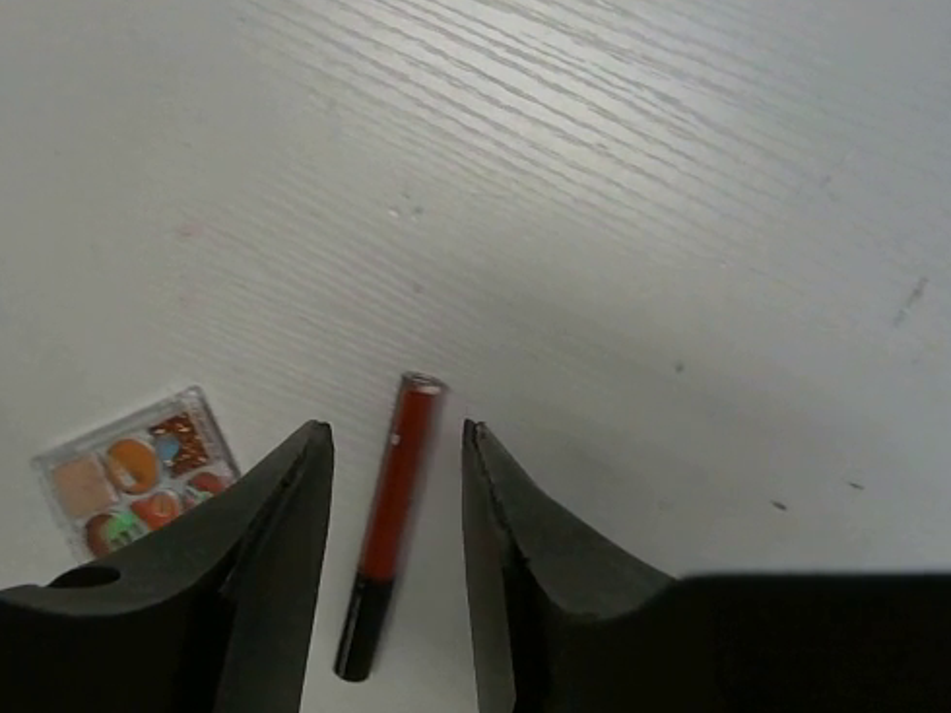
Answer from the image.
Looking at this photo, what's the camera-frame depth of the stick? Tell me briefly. The stick appears at a camera distance of 24 centimetres.
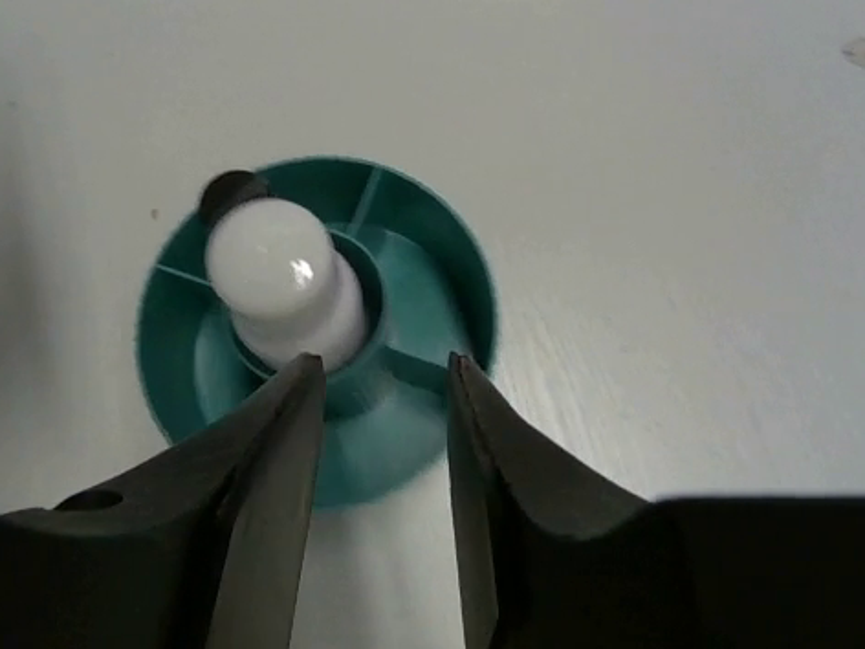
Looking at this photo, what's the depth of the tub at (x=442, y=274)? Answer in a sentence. The tub at (x=442, y=274) appears at a camera distance of 35 centimetres.
